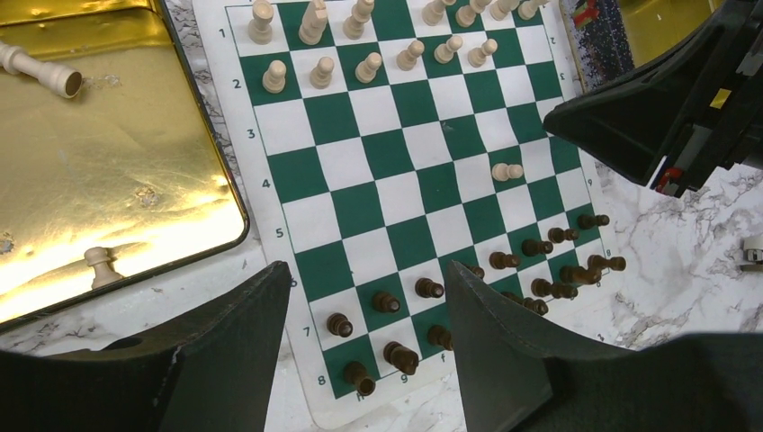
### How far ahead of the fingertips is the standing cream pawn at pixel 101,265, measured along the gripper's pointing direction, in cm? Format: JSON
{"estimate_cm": 4.7}

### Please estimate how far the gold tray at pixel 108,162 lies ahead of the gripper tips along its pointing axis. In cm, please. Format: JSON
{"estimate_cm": 10.4}

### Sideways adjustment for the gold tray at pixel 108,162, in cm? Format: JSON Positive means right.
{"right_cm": -16.6}

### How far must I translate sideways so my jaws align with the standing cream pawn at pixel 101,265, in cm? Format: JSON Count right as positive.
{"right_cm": -16.2}

